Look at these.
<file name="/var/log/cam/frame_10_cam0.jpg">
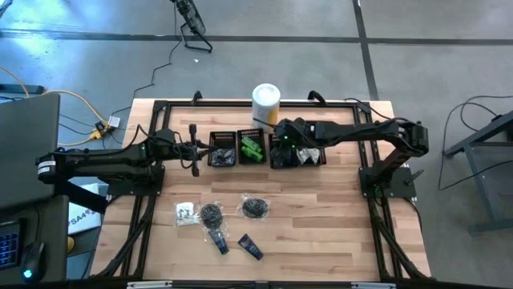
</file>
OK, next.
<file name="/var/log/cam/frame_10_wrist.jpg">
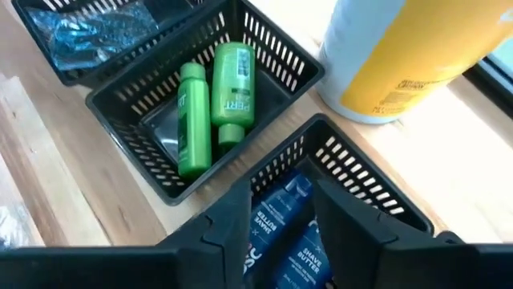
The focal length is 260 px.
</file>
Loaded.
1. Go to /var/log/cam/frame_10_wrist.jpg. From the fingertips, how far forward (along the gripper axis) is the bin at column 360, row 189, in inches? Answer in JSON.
{"estimate_in": 3.2}
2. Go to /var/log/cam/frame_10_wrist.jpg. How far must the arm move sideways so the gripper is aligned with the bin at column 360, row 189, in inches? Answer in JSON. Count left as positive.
{"left_in": -2.6}
